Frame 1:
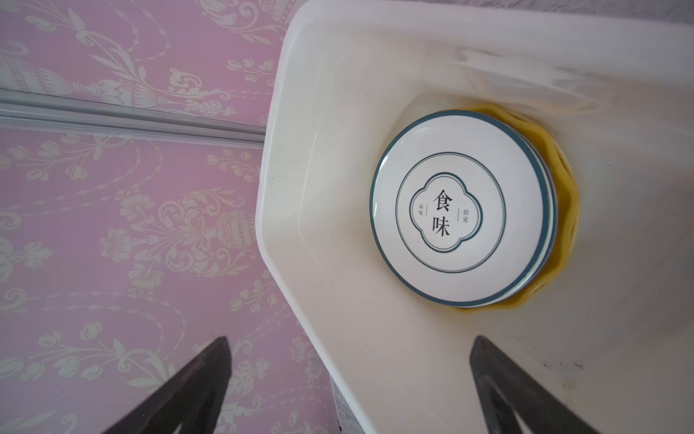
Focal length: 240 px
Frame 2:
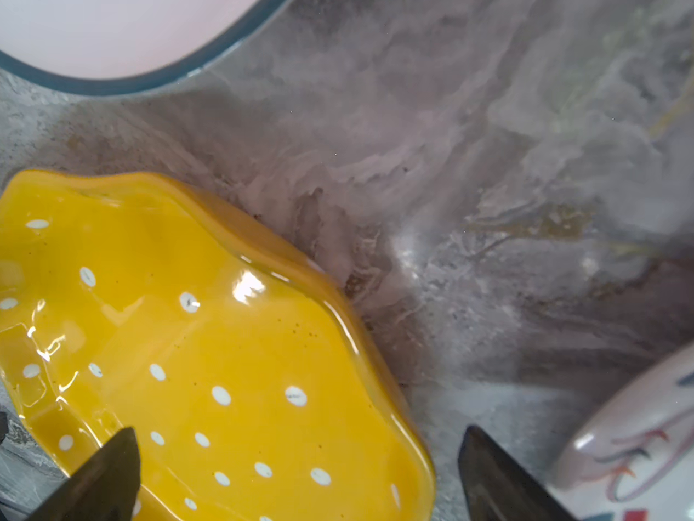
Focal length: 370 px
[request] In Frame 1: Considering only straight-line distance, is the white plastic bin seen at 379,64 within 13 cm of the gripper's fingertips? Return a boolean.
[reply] False
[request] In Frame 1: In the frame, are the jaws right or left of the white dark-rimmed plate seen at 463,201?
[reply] left
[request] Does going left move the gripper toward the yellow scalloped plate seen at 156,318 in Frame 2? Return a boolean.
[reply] True
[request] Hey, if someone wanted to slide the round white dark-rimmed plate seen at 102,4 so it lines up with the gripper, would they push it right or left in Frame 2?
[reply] right
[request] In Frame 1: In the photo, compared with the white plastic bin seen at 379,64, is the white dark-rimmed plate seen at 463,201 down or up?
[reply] down
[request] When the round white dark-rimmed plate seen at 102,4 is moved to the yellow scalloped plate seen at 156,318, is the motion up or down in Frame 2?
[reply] down
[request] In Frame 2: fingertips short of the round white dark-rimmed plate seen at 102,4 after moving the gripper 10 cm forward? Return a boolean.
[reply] False
